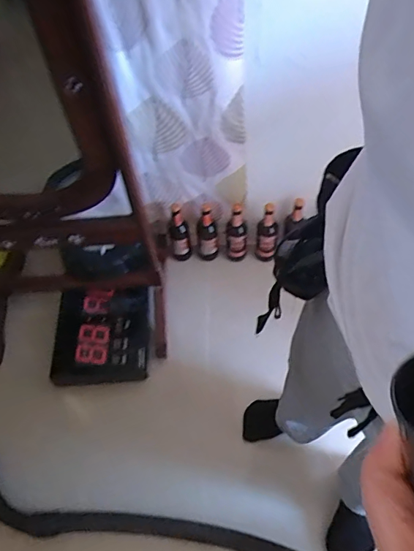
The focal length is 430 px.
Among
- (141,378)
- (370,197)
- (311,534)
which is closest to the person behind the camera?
(370,197)

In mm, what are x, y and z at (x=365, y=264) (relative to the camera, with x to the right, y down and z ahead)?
(102, -7, 279)

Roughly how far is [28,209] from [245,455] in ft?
2.376

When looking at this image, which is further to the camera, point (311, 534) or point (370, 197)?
point (311, 534)

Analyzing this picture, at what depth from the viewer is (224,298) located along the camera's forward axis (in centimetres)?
116.1

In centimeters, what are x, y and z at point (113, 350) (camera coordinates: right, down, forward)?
(-22.4, 17.9, 102.7)

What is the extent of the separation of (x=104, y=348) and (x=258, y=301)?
42.0 centimetres

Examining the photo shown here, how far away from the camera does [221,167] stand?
105.2 centimetres

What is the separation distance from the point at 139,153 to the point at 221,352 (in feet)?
1.714

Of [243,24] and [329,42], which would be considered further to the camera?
[329,42]

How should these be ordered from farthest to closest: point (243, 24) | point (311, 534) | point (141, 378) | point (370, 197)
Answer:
point (141, 378), point (311, 534), point (243, 24), point (370, 197)

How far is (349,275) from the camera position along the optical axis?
303 mm

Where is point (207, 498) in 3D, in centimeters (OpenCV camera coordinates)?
(0.1, 48.4, 93.7)

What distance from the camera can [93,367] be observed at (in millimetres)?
1010

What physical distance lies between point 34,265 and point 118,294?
0.210 m

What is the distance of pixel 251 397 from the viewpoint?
3.456 ft

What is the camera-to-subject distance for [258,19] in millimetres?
806

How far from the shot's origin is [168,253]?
1238 millimetres

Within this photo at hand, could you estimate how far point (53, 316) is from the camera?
1.086 metres

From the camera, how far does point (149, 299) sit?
1115 mm

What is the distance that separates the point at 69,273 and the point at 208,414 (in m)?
0.480

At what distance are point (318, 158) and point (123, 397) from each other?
747mm

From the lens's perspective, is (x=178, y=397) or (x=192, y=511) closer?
(x=192, y=511)
